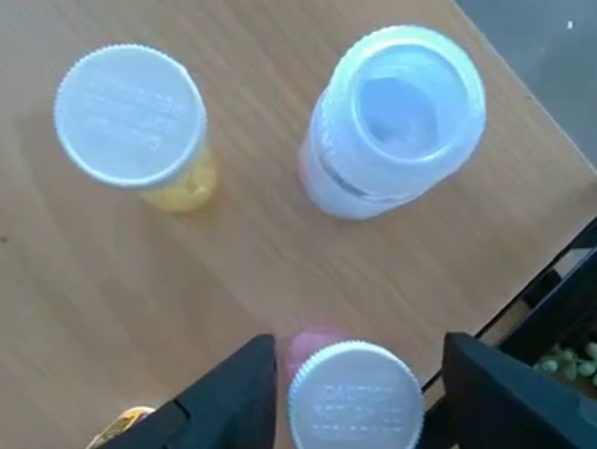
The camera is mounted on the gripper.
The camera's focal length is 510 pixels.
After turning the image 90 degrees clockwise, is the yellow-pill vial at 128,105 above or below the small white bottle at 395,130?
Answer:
above
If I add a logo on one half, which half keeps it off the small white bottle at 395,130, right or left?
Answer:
left
